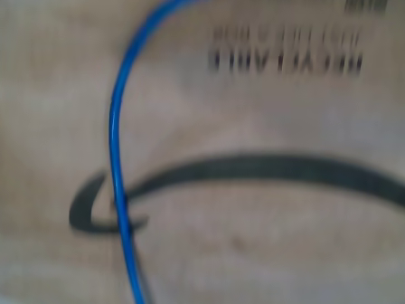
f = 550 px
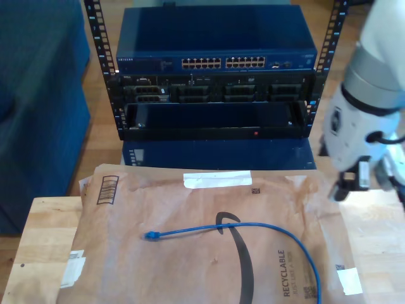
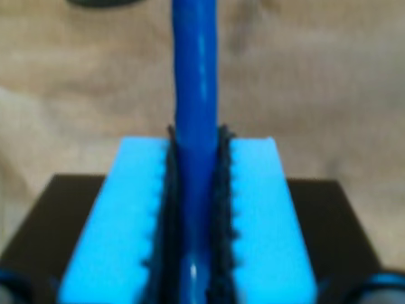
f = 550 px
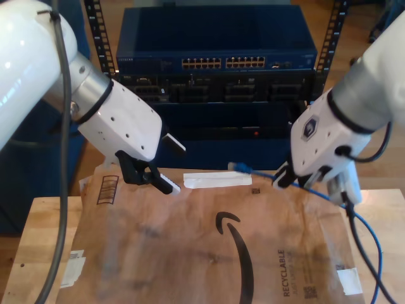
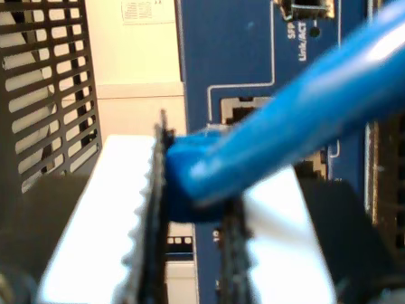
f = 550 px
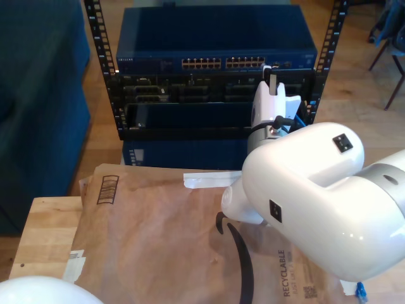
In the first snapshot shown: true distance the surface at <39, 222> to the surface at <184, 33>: 16 cm.
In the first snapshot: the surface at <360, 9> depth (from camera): 30 cm.
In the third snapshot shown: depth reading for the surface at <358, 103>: 33 cm.
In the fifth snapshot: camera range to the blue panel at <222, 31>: 14 cm.
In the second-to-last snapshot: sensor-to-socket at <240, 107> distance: 14 cm.
